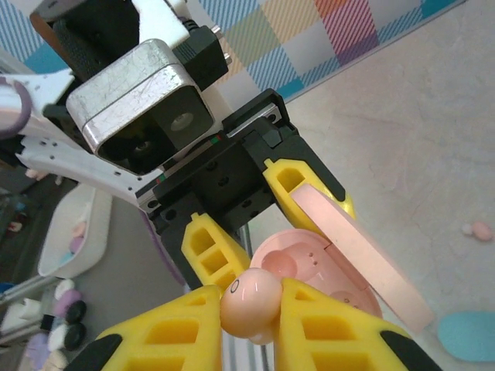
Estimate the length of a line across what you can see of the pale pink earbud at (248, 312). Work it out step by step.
True span: about 1.8 cm
Edge pixels: (242, 337), (259, 268)
Span in pixels = sqrt((259 - 242)^2 + (337 - 268)^2) = 71 px
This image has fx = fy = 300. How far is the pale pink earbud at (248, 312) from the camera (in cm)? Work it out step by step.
Distance from the camera = focal length * true span / span in pixels = 300 * 1.8 / 71 = 7.6 cm
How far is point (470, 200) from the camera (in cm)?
34.9
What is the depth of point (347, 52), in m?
0.640
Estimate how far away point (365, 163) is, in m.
0.451
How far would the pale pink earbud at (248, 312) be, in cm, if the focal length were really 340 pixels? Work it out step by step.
Distance from the camera = focal length * true span / span in pixels = 340 * 1.8 / 71 = 8.6 cm
